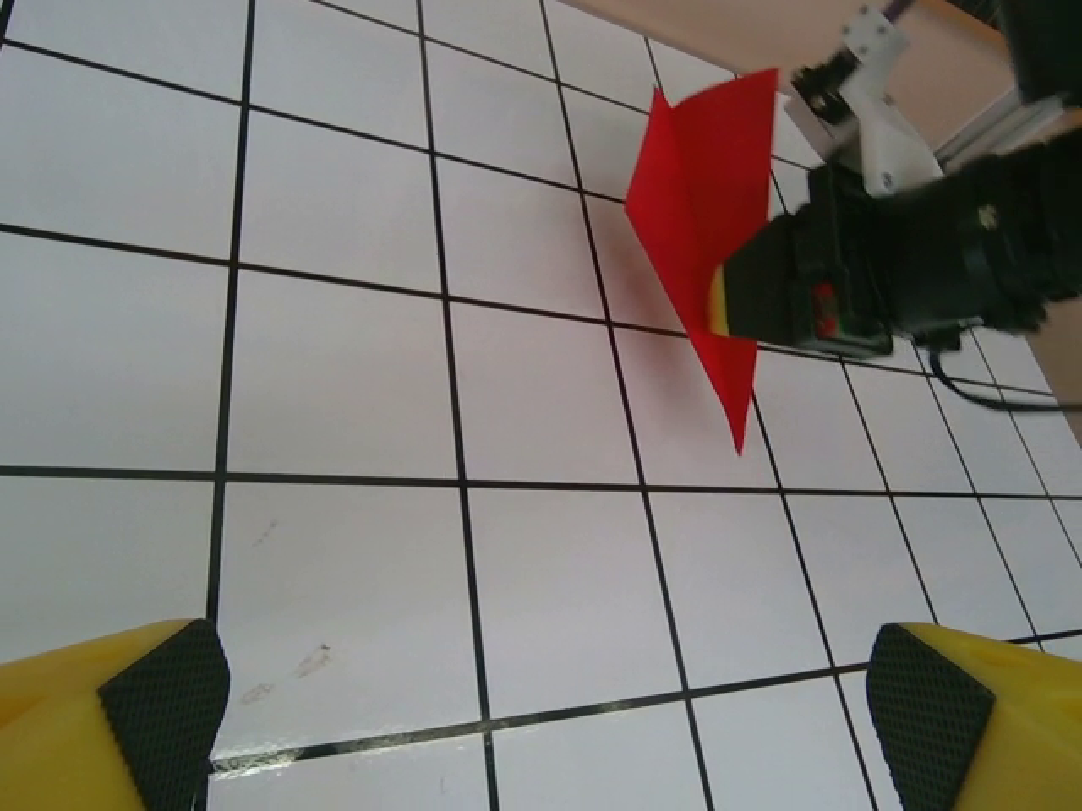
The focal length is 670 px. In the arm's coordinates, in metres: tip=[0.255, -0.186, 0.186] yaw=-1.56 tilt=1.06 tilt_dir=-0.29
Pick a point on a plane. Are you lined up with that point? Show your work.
Plane: pixel (702, 188)
Where the gripper would land if it went straight down: (304, 734)
Error right in the image ≈ 0.145 m
Error up in the image ≈ 0.261 m
Image right, in the arm's axes = (cos(yaw), sin(yaw)) = (cos(-1.56), sin(-1.56)) = (0.011, -1.000)
Image up, in the arm's axes = (-sin(yaw), cos(yaw)) = (1.000, 0.011)
Move = error right × image right + error up × image up = 0.145 × (0.011, -1.000) + 0.261 × (1.000, 0.011) = (0.263, -0.142) m
Goal = tip + move = (0.255, -0.186) + (0.263, -0.142) = (0.518, -0.328) m
Length of the move = √(0.263² + (-0.142)²) = 0.299 m
Lined up (within 0.02 m)? 0.299 ≥ 0.02, so no
